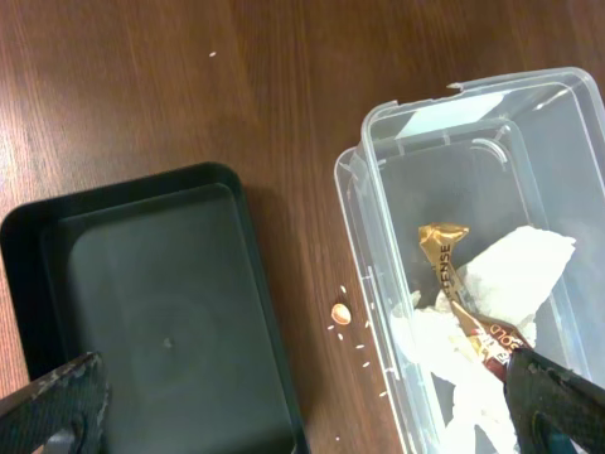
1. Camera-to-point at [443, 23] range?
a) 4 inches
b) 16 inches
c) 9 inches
b
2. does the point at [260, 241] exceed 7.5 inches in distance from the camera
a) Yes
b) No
a
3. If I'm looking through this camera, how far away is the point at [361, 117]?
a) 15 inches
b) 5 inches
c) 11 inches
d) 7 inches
a
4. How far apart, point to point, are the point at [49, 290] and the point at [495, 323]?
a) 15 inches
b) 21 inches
a
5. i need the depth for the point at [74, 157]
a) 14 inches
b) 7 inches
a
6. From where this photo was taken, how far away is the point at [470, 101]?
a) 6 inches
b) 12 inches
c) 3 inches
b
